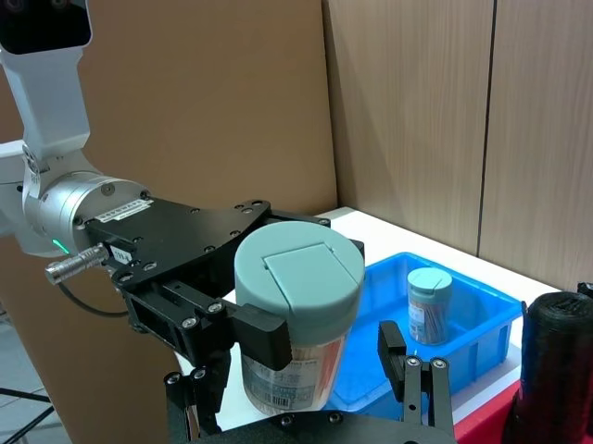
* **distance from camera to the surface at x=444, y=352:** 334 mm
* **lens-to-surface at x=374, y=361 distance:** 430 mm
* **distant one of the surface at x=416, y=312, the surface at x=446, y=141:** The surface at x=446, y=141
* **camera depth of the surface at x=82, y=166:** 245 mm
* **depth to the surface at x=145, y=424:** 801 mm
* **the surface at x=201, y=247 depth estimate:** 161 mm
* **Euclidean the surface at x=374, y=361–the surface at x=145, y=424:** 631 mm
